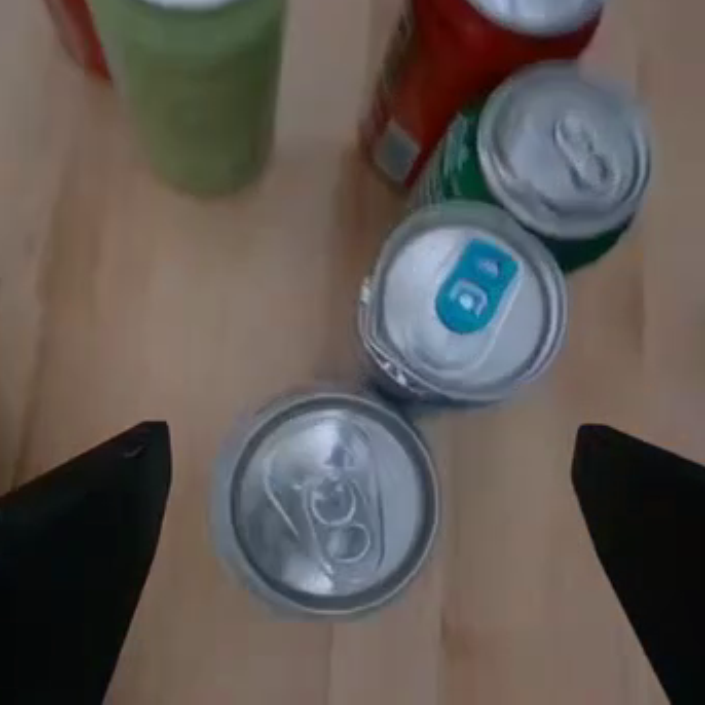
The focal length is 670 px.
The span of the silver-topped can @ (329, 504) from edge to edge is 5.9 centimeters.
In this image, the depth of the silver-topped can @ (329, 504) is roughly 17.3 centimeters.
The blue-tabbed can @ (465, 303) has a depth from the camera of 16.9 centimeters.
